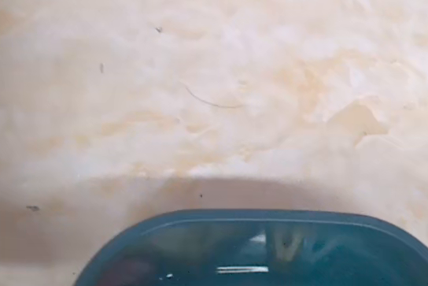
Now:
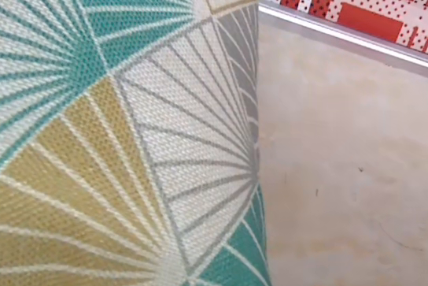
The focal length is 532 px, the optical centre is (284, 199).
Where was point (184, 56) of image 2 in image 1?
out of view
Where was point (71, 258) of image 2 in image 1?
out of view
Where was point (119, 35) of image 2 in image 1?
out of view
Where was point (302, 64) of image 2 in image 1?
out of view
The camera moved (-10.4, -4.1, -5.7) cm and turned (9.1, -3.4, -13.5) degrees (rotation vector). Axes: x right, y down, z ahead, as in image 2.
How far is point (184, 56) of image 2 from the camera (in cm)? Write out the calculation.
Match in image 1: out of view, so can't triangulate
Depth by eye ≈ 22.7 cm
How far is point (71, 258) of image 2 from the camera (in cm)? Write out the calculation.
Match in image 1: out of view, so can't triangulate
Depth by eye ≈ 18.8 cm
